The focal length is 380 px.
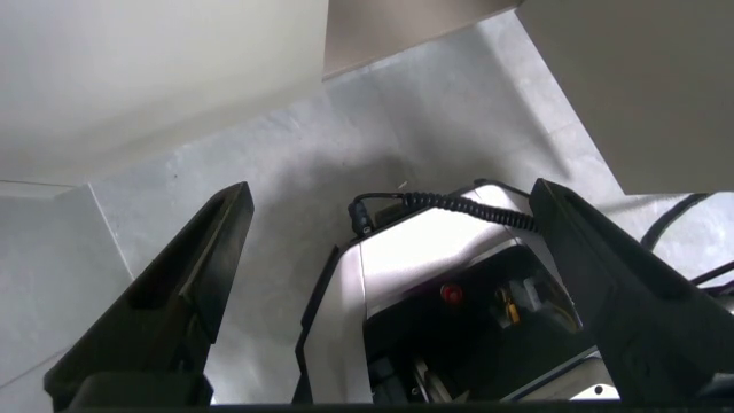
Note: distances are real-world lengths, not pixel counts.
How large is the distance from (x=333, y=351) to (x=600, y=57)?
21.90 inches

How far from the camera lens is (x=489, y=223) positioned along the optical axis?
506 millimetres

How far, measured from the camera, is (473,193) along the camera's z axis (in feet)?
1.66

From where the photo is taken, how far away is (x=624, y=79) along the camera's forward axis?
0.52m

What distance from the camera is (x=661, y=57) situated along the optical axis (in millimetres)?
457

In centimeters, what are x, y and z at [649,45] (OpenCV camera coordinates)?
(35.5, -20.6, 46.1)

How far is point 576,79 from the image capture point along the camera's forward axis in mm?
596

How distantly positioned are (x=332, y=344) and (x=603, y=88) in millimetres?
545

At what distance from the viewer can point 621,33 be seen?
0.48 m

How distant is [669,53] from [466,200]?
0.30m

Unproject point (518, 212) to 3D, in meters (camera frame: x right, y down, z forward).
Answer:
(0.205, 0.004, 0.500)

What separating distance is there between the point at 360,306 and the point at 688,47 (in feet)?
1.61

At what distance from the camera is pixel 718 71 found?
1.341 ft

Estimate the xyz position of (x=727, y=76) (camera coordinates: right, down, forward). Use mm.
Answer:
(395, -146, 403)

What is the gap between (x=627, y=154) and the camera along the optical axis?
1.922 ft

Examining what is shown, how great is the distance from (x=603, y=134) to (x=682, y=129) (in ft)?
0.44

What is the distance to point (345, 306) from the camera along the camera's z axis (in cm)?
47.2
